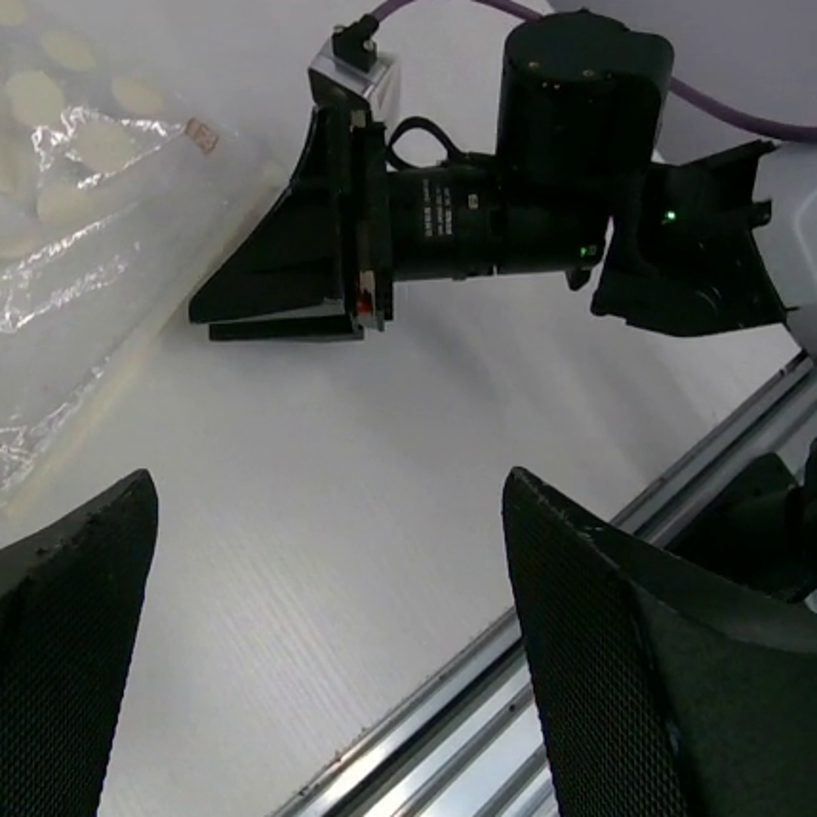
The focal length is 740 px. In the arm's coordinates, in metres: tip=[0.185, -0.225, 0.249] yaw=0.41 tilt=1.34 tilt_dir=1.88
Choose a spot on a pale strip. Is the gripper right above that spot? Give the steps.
Pale strip: at (103, 389)
Where the gripper would land: (119, 623)
Gap right in the image ≈ -0.021 m
Gap up in the image ≈ 0.118 m
Image right, in the arm's axes = (cos(yaw), sin(yaw)) = (cos(0.41), sin(0.41)) = (0.917, 0.399)
Image up, in the arm's axes = (-sin(yaw), cos(yaw)) = (-0.399, 0.917)
Move = gap right × image right + gap up × image up = -0.021 × (0.917, 0.399) + 0.118 × (-0.399, 0.917) = (-0.066, 0.100) m
Goal = tip + move = (0.185, -0.225) + (-0.066, 0.100) = (0.119, -0.125) m
Distance to move = √((-0.066)² + 0.100²) = 0.120 m
Lined up (within 0.02 m)? 0.120 ≥ 0.02, so no
